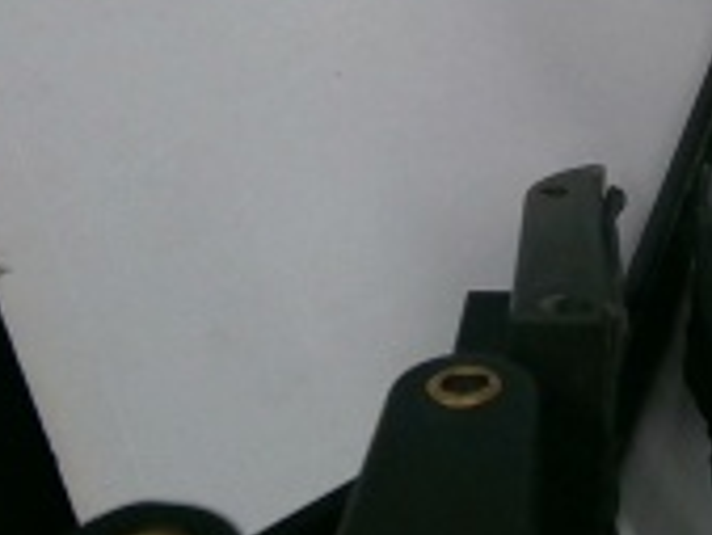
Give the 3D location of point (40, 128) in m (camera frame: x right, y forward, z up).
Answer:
(-0.042, 0.135, 0.019)

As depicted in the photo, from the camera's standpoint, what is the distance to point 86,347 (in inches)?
4.92

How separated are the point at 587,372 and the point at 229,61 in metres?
0.081

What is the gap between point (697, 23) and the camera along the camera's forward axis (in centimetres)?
11.4

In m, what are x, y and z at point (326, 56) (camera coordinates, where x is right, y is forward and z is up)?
(-0.004, 0.127, 0.029)

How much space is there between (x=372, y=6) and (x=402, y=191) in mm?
28

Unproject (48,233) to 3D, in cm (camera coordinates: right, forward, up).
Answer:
(-3.9, 13.0, 0.5)

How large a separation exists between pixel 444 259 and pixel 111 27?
0.059m

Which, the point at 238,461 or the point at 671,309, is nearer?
the point at 671,309

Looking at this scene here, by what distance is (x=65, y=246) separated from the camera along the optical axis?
0.424 feet

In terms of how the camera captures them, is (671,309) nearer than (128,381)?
Yes

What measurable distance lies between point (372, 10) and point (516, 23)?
0.066 ft

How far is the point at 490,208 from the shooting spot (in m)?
0.116

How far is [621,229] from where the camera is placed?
9.6 centimetres

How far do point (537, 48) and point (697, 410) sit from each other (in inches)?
2.08

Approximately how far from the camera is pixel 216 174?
0.126 metres

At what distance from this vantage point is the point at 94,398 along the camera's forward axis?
12.3 centimetres

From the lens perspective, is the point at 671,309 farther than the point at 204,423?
No

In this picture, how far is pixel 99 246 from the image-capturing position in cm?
12.8

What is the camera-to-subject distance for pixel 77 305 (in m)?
0.127
